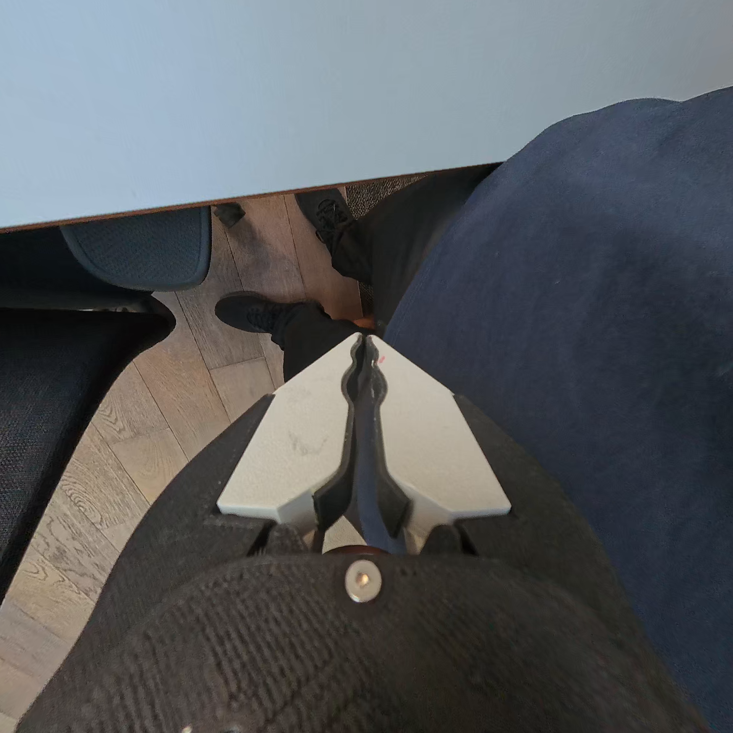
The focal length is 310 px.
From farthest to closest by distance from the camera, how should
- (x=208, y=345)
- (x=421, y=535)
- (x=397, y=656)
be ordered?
(x=208, y=345) → (x=421, y=535) → (x=397, y=656)

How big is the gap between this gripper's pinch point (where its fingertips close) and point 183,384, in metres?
0.928

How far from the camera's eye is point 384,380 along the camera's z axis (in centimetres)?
10.2

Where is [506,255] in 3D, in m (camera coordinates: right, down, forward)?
(0.068, -0.054, 0.149)

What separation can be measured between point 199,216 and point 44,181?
0.120 metres

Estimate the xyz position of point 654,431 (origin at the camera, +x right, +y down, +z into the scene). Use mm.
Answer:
(96, 22, 103)

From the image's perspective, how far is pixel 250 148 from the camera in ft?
0.463

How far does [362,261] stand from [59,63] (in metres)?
0.602

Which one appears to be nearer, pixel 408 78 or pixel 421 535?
pixel 421 535

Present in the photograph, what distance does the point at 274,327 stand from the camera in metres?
0.784

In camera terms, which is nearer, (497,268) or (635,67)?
(497,268)

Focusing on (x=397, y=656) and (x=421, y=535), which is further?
(x=421, y=535)

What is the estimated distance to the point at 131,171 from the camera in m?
0.130

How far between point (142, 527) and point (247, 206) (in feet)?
2.874

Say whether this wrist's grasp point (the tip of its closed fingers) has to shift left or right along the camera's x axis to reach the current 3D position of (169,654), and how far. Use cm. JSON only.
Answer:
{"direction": "left", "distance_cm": 2.7}

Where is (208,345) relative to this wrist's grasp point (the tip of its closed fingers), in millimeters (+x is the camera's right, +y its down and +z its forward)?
(-455, -45, 733)

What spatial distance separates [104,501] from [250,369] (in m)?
0.627

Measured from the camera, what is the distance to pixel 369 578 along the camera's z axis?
52mm

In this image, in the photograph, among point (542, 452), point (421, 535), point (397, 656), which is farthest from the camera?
point (542, 452)

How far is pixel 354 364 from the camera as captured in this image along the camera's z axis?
115 millimetres

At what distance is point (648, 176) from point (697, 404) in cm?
9.4

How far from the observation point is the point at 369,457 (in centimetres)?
21.9

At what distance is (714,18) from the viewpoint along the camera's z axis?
194mm

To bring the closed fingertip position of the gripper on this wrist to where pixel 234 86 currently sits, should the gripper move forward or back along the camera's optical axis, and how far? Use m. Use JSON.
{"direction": "back", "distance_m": 0.022}

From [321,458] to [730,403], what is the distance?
0.405 ft

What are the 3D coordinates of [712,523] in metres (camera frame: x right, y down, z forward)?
(0.108, 0.049, 0.096)

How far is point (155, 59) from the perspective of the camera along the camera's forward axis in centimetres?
12.0
